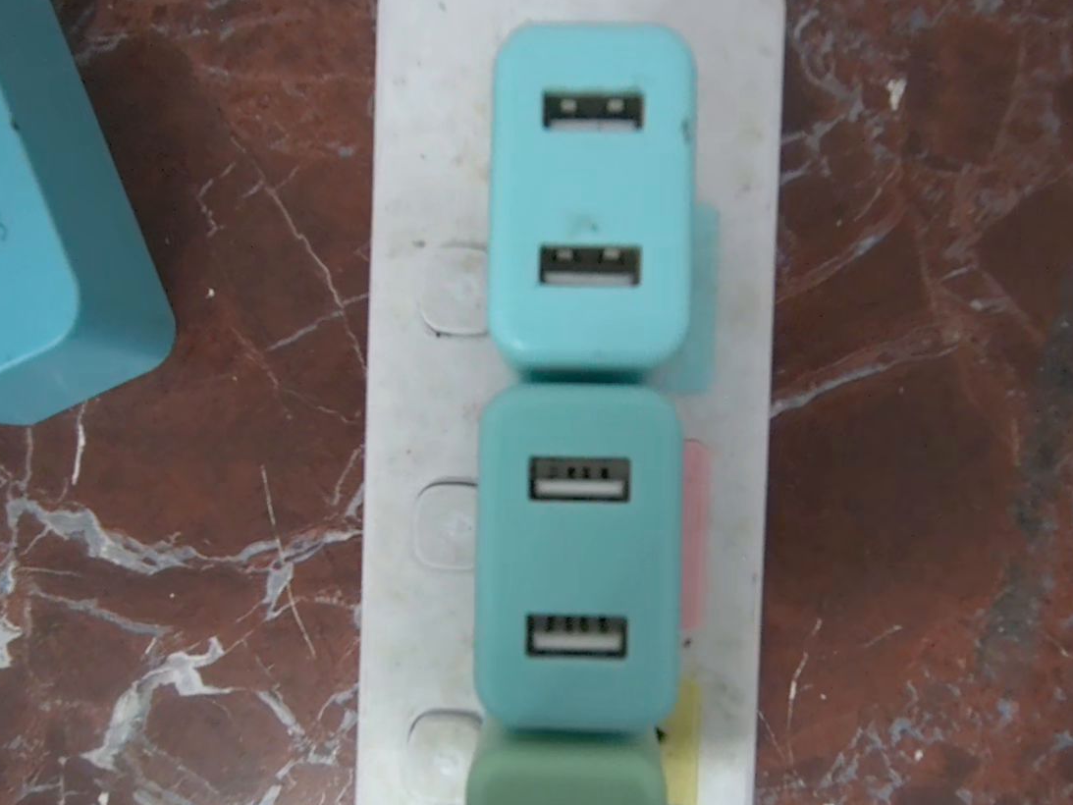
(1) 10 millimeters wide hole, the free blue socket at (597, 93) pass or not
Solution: no
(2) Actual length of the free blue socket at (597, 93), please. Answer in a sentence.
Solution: My estimate is 41 millimeters.
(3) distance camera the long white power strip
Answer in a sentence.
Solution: I'd estimate 127 millimeters.
